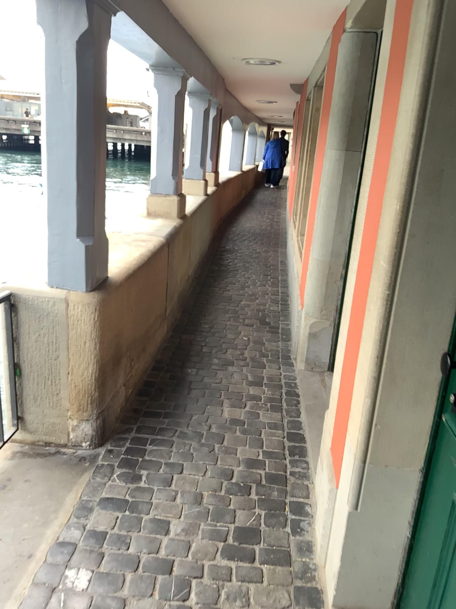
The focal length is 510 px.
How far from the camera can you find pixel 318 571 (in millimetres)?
1745

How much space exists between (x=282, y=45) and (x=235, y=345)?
2.44 metres

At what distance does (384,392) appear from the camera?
4.40ft

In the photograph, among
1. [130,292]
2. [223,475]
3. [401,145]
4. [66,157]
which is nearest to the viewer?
[401,145]

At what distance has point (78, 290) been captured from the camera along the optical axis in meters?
2.10

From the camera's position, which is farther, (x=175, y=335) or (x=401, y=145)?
(x=175, y=335)

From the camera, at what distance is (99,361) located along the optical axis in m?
2.33

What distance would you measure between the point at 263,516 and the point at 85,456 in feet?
2.76

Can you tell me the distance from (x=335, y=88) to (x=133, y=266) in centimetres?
149

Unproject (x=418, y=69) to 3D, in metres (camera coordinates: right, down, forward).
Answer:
(0.46, -0.54, 1.21)

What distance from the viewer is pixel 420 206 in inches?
47.7

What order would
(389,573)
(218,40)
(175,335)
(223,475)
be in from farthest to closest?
(218,40), (175,335), (223,475), (389,573)

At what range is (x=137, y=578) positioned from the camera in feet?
5.49

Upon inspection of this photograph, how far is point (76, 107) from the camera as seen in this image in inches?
75.8

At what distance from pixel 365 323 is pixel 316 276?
1.73 meters

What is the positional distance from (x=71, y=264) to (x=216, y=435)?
1.09 m

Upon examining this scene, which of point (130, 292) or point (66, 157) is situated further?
point (130, 292)

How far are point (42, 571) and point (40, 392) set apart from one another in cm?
79

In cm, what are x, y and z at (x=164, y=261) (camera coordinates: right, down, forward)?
(-42, -24, 338)

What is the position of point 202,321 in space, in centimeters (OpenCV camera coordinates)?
(-20, 19, 404)

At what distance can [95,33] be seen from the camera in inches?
79.9

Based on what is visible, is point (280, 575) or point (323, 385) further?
point (323, 385)

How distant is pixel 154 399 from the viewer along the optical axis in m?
2.81
